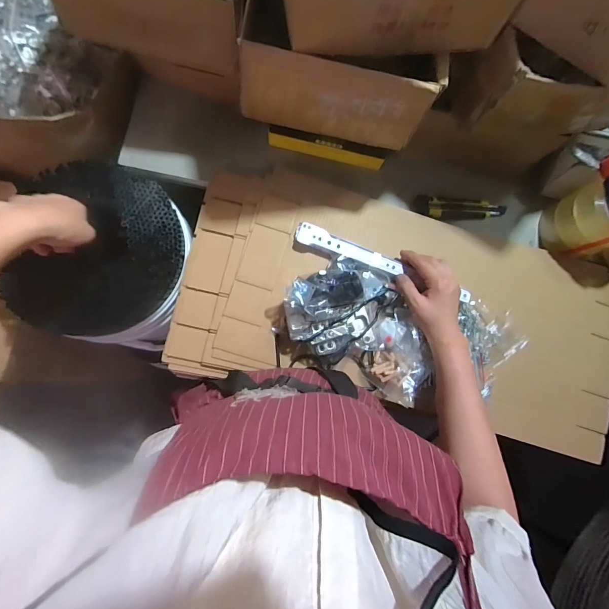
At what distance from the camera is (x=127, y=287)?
58.1 centimetres

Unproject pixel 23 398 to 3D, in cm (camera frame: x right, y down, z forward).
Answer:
(-63.5, 21.1, 80.8)

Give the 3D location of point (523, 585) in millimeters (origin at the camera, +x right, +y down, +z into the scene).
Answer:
(193, 247, 311)

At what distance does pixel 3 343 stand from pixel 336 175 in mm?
728

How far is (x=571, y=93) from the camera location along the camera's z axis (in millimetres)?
460

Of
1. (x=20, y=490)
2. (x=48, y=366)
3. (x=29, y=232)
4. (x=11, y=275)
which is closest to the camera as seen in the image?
(x=20, y=490)

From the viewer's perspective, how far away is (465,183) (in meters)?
0.626

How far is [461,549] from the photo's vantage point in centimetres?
23.2

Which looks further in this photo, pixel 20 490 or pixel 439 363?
pixel 439 363

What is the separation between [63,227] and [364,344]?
0.427 meters

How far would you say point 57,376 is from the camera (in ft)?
2.748

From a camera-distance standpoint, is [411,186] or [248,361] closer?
[248,361]

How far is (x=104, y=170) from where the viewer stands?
1.945ft

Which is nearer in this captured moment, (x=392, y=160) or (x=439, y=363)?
(x=439, y=363)

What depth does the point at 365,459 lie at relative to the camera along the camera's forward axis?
0.832ft

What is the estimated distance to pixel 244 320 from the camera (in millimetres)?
559

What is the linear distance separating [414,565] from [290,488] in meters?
0.088

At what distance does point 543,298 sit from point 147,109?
2.673 feet

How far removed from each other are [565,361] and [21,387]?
114.9cm

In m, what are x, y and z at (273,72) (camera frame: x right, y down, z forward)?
(-0.038, -0.289, 0.433)

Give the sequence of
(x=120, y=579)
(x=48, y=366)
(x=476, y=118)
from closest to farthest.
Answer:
(x=120, y=579)
(x=476, y=118)
(x=48, y=366)

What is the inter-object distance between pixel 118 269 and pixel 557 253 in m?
0.777

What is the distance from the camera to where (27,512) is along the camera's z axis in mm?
227
